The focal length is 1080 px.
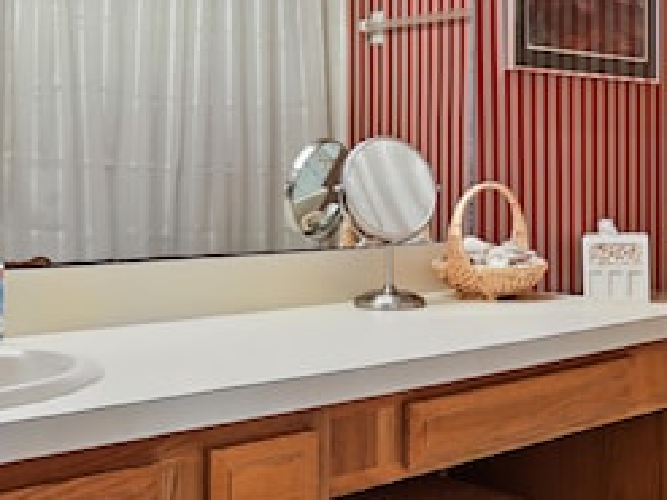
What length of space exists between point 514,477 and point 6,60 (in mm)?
1358

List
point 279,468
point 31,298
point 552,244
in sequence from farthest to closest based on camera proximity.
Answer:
point 552,244 > point 31,298 > point 279,468

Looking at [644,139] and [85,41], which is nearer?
[85,41]

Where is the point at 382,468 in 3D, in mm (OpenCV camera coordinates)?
(70, 308, 1557)

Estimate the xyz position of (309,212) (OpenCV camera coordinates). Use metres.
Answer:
(-0.05, -0.08, 2.16)

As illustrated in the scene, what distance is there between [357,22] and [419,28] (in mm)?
184

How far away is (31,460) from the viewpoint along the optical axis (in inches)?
45.6

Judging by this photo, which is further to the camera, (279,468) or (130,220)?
(130,220)

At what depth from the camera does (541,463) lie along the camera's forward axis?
2305 millimetres

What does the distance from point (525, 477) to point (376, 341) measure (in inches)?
31.9

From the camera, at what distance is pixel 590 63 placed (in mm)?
2728

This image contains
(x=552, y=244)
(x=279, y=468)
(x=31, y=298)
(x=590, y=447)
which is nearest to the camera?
(x=279, y=468)

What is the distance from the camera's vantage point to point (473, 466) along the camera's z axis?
2.42m

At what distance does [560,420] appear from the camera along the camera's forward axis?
1.83 meters

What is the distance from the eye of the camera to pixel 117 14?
187 centimetres

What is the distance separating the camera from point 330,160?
2185 mm

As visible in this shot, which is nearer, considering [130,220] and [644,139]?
[130,220]

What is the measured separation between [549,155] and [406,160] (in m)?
0.53

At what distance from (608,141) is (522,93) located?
394 millimetres

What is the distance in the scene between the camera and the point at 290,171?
2.13m

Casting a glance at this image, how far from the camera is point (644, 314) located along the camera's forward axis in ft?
6.57

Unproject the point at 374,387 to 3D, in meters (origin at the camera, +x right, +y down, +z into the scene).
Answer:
(0.06, 0.19, 1.50)

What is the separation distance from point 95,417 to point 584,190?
1.86 metres
